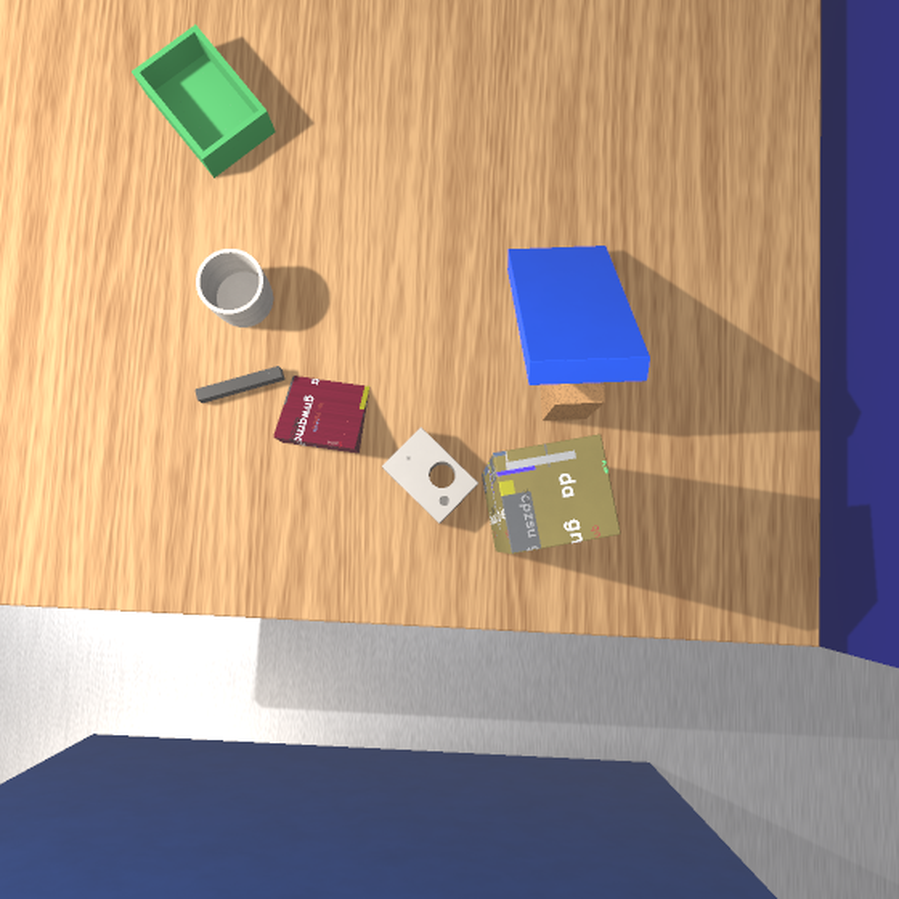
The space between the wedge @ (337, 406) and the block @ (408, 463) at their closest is 3.5 centimetres.
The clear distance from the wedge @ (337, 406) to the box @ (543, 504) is 14.7 centimetres.
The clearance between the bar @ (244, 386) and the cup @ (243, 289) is 6.0 centimetres.
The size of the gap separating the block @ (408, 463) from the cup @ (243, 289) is 23.0 centimetres.
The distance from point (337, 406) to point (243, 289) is 18.8 centimetres.
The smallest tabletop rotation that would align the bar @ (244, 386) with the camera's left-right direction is 16°.
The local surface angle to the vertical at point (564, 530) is 90°.
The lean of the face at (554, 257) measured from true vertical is 45°.
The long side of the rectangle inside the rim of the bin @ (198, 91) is 12.6 centimetres.
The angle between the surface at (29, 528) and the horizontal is 0°.
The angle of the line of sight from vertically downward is 6°.
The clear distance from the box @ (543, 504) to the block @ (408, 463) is 0.7 centimetres.
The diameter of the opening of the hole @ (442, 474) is 3.0 centimetres.
